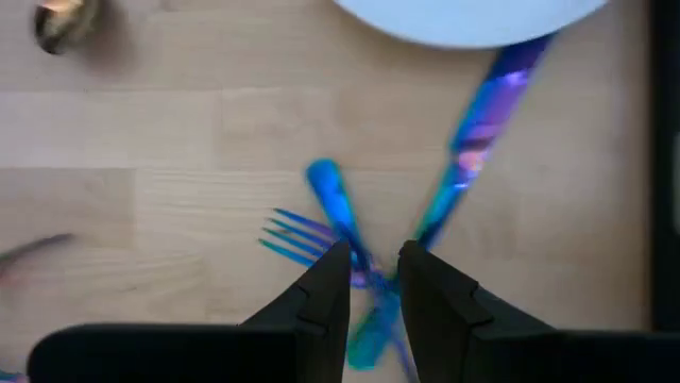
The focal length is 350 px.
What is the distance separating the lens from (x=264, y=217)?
0.201 metres

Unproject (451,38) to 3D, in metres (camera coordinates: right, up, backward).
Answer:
(0.055, 0.077, -0.171)

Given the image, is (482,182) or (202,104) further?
(202,104)

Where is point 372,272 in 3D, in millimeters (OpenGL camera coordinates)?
(17, -44, -191)

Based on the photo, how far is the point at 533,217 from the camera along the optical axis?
18.3 centimetres

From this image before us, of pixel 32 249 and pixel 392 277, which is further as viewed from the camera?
pixel 32 249

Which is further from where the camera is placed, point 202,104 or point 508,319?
point 202,104

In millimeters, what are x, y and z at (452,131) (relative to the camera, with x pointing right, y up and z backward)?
(61, 34, -190)

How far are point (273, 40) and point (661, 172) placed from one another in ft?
0.720

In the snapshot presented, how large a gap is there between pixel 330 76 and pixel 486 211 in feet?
0.376

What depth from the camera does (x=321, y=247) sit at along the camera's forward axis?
19.7cm

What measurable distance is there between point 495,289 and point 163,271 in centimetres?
19.3

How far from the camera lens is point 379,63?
195 mm

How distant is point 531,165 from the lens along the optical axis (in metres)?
0.184

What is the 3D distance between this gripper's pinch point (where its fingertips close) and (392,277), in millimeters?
89

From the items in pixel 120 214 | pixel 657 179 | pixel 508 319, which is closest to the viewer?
pixel 508 319

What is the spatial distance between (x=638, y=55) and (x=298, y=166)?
19.0cm

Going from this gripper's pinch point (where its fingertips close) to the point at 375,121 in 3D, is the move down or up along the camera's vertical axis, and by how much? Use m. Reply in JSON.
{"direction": "up", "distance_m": 0.058}

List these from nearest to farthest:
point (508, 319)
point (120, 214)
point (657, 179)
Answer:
point (508, 319) → point (657, 179) → point (120, 214)

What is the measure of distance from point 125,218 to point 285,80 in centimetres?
13.0

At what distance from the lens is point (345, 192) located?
0.195 meters

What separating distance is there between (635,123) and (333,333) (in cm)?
20.3

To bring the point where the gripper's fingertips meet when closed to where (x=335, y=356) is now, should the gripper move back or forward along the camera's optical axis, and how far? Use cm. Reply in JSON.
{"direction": "back", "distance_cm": 4.3}

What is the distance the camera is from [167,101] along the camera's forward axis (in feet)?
0.689

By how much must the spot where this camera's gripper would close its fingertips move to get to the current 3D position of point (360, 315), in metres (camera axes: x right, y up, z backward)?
(0.001, -0.050, -0.084)

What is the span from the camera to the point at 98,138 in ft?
0.706

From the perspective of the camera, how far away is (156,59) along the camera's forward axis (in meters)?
0.211
